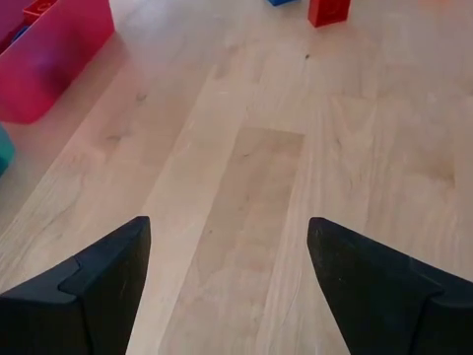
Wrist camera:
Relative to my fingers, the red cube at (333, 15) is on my right.
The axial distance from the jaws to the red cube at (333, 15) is 23.8 centimeters.
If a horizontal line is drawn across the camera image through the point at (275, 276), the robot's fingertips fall above it.
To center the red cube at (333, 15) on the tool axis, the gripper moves 11.5 centimeters to the right and 10.0 centimeters up.
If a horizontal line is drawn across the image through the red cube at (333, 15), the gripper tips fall below it.
